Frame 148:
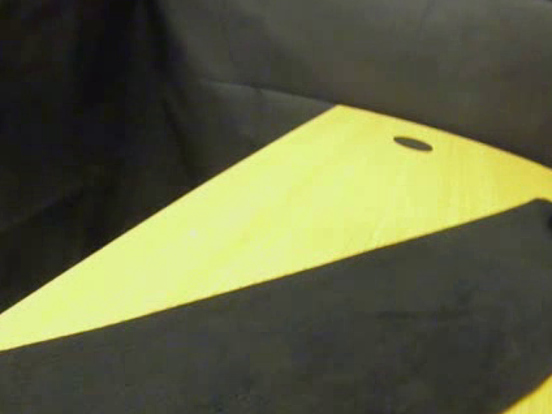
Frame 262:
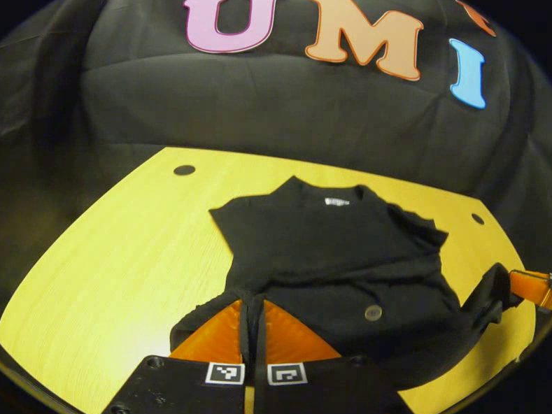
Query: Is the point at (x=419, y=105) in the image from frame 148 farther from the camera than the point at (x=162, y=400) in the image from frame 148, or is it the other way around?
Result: The point at (x=419, y=105) in the image from frame 148.
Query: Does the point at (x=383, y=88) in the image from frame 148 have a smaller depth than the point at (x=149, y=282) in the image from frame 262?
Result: Nope.
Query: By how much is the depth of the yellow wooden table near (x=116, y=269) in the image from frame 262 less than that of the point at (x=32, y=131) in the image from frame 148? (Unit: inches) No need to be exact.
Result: 10in.
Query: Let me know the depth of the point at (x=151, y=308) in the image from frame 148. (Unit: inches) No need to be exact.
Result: ~8in.
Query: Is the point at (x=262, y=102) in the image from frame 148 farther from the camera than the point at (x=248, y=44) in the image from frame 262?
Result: Yep.
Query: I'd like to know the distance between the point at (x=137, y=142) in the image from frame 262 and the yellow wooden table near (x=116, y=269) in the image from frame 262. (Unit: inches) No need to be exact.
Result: ~23in.
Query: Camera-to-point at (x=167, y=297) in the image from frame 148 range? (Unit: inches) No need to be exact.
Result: ~8in.
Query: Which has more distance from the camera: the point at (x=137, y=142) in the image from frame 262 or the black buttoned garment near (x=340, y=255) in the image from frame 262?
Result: The point at (x=137, y=142) in the image from frame 262.
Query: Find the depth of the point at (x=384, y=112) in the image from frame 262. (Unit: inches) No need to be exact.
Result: ~21in.
